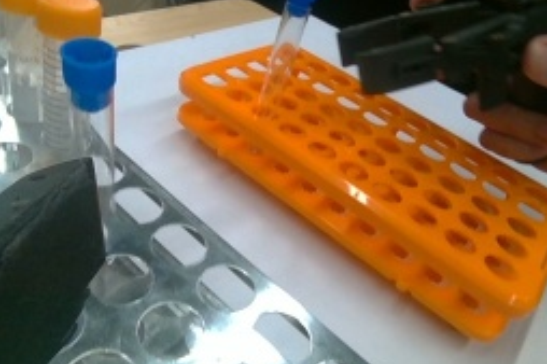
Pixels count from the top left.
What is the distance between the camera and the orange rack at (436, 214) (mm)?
I'd say 252 millimetres.
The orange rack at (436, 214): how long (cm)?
About 23.9 centimetres.
